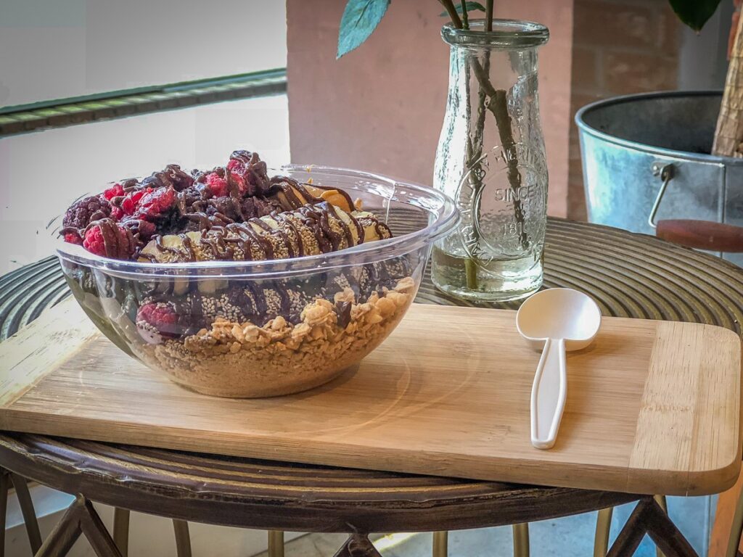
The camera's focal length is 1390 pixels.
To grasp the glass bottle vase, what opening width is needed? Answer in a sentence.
It's about 5.9 cm across.
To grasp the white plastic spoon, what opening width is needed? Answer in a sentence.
It's about 3.3 cm across.
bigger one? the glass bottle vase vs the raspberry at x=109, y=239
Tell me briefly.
Looks like the glass bottle vase.
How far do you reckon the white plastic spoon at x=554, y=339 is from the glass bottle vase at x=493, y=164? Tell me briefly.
12.9 cm
